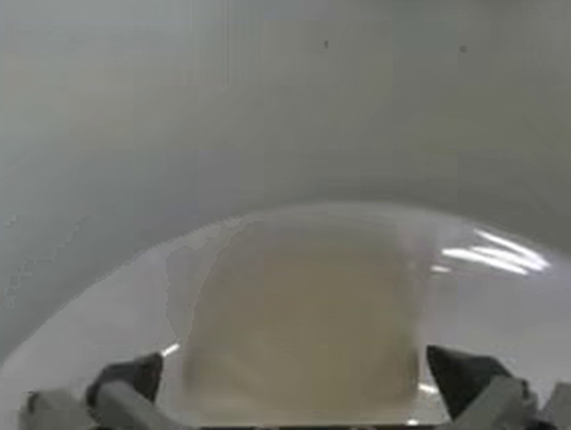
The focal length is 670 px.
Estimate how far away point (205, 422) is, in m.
0.24
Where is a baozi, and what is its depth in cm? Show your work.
Position in the image: (300, 313)
Edges: (193, 321), (418, 321)
Span in the image = 418 − 193 = 225 px
True span ≈ 7.9 cm
Distance = focal length × true span / span in the image = 670 × 7.9 / 225 = 23.5 cm
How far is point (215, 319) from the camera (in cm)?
23.3
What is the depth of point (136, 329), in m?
0.23
